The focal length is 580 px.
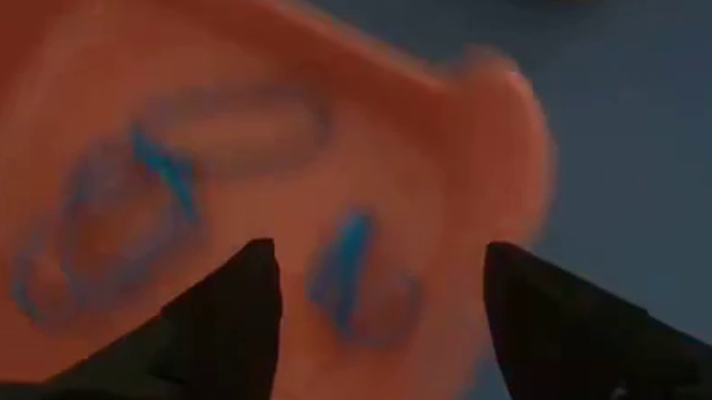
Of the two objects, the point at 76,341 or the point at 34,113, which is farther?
the point at 34,113

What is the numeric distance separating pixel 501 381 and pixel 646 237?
7.9 cm

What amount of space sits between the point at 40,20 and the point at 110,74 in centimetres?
3.3

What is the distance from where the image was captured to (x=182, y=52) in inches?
9.34

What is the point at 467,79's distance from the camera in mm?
174

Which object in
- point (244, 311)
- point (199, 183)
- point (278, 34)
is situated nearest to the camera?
point (244, 311)

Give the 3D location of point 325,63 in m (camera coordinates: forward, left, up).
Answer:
(0.210, 0.011, 0.050)

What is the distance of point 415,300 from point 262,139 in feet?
0.287

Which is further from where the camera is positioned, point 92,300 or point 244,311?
point 92,300

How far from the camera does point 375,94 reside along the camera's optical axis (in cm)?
21.3

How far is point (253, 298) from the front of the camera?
8.2cm

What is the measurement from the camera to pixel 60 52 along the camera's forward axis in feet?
0.768

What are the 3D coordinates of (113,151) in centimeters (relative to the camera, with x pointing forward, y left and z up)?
(23.3, 9.9, 2.0)

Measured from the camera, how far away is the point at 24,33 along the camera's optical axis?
0.719 ft

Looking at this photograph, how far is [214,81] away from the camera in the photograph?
0.775 feet

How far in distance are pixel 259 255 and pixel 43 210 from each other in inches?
6.78

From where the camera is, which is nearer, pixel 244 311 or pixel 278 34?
pixel 244 311

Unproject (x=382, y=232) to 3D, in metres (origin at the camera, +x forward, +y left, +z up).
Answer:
(0.228, -0.010, -0.012)

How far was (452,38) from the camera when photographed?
0.786 feet

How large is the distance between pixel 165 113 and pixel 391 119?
0.093 metres

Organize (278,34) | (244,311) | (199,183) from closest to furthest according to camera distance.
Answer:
(244,311) → (278,34) → (199,183)

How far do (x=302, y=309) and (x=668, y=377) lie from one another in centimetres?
17.4

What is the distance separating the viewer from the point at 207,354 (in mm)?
65
